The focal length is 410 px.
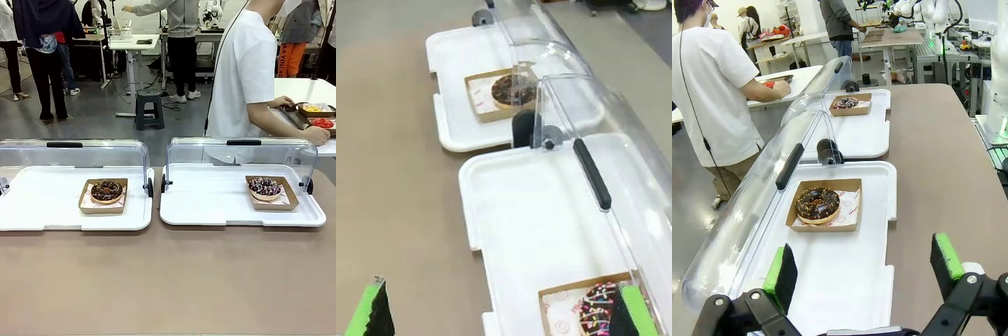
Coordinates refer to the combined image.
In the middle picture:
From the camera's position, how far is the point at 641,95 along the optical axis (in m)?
2.256

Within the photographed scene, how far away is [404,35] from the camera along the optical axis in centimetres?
107.1

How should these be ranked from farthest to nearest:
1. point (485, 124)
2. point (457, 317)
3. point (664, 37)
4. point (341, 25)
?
point (341, 25) → point (664, 37) → point (485, 124) → point (457, 317)

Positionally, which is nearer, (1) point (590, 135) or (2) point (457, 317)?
(1) point (590, 135)

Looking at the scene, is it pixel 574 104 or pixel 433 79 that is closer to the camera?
pixel 574 104

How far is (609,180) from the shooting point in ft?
1.336

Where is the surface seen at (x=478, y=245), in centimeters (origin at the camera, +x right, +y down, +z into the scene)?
(-3.5, 10.7, 55.6)

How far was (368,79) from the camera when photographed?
930 mm

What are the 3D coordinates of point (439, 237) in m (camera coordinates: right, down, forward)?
(-0.097, 0.104, 0.603)

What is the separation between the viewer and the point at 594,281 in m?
0.495

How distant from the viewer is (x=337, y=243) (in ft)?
1.986

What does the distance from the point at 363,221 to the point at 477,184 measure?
0.642 ft

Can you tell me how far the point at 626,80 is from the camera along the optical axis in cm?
236.3

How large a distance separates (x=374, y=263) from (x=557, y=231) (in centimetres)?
27.5

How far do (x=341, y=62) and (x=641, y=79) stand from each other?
6.180ft

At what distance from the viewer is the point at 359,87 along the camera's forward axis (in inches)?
35.77

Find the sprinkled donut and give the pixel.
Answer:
(605, 317)

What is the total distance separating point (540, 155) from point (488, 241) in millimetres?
182
